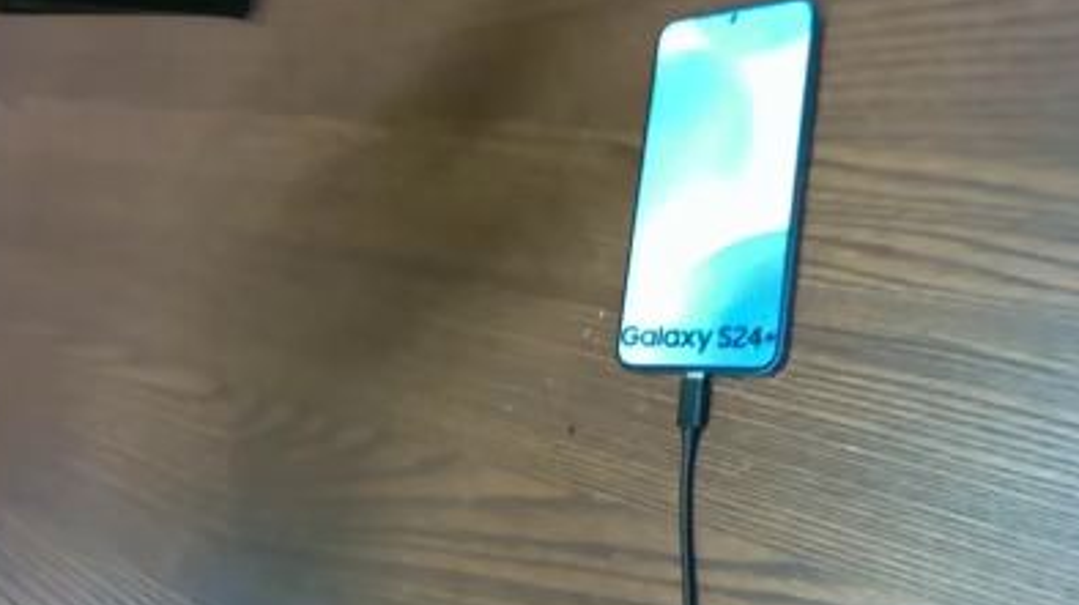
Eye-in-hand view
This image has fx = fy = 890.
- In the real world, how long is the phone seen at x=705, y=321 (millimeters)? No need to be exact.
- 157 millimetres.
